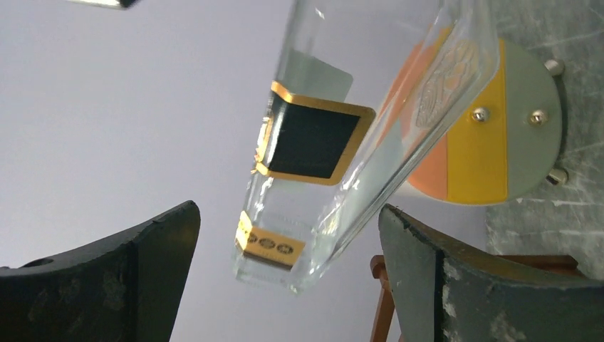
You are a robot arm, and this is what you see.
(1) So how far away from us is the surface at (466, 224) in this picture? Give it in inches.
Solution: about 23.6 in
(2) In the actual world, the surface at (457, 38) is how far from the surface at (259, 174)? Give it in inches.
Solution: about 3.5 in
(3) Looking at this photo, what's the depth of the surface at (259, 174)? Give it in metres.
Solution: about 0.136 m
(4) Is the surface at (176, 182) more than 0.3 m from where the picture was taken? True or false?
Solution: true
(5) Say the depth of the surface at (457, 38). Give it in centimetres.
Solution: about 8.6 cm
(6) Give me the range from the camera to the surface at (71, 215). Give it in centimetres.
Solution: about 59.8 cm
